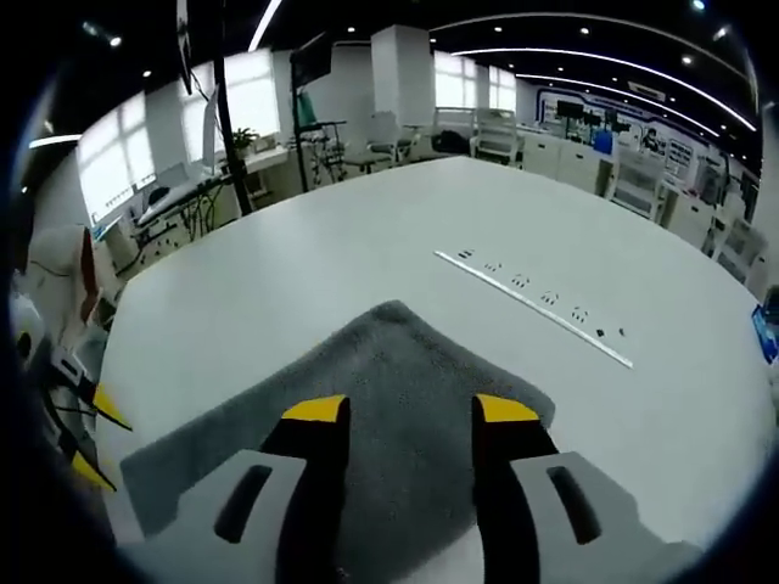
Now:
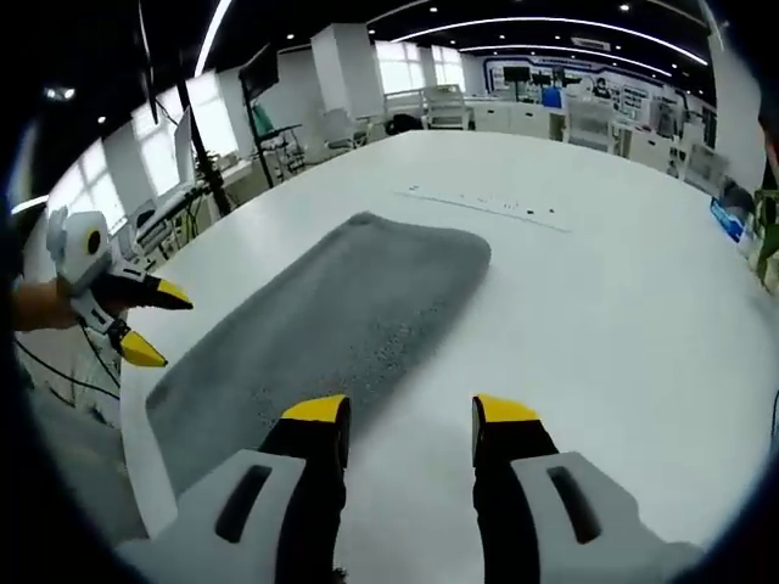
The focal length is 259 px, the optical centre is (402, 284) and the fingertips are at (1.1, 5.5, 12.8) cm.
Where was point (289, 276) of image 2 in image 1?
[294, 378]
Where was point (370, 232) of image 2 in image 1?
[401, 341]
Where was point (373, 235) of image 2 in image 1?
[404, 345]
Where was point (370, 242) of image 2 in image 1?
[400, 357]
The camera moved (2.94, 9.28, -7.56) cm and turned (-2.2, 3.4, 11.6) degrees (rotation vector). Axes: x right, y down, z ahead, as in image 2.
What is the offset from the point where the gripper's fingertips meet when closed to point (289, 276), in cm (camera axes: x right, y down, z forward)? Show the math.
Same point in image 1: (294, 378)
Lens distortion: too large to triangulate
Depth by eye ≈ 25.7 cm
Right of the camera ≈ -12.0 cm
Down from the camera ≈ -0.8 cm
From the fingertips = (right, down, depth) - fingertips = (-12.0, -0.8, 25.7) - (1.1, 5.5, 12.8) = (-13.1, -6.3, 12.9) cm
Between the fingers? no
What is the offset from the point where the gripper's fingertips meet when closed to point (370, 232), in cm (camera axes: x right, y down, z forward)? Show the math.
Same point in image 1: (401, 341)
Lens distortion: small
Without the rotation = (401, 341) rotated by (2.2, -3.4, -11.6) degrees = (396, 331)
Shift in y = 331 - 232 = 99 px
Pixels from centre = 331 - 284 = 47 px
Depth = (focal length × move down - pixels from centre × move ahead) / shift = (259 × 9.28 - 47 × (-7.56)) / 99 = (2403.52 - (-355.32)) / 99 = 2758.84 / 99 = 27.9 cm
Right of the camera = (x - centre x) × depth / focal length = (370 - 402) × 27.9 / 259 = -3.4 cm
Down from the camera = (y - centre y) × depth / focal length = (232 - 284) × 27.9 / 259 = -5.6 cm
From the fingertips = (right, down, depth) - fingertips = (-3.4, -5.6, 27.9) - (1.1, 5.5, 12.8) = (-4.5, -11.1, 15.1) cm
Between the fingers? no
